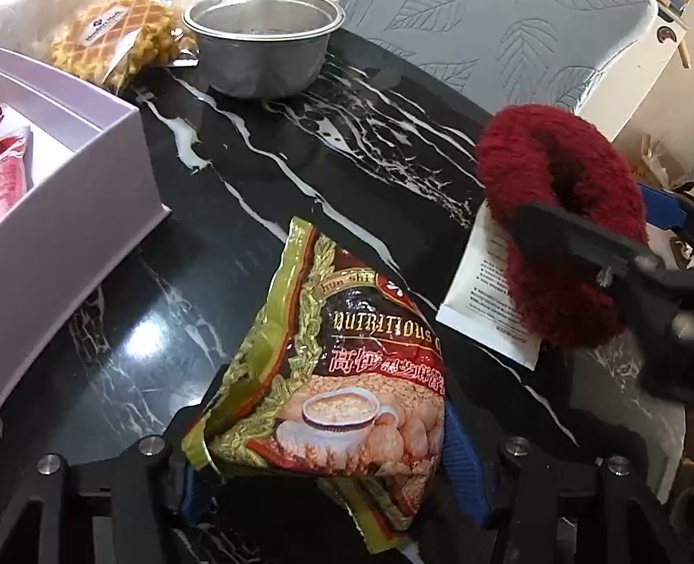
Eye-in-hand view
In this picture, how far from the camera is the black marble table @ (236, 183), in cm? 16.9 cm
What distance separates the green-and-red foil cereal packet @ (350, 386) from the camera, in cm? 9.1 cm
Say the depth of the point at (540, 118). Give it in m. 0.123 m
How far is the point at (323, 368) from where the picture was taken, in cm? 9.8 cm
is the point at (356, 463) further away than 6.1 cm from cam yes
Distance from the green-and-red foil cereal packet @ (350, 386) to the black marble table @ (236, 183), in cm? 12.0 cm
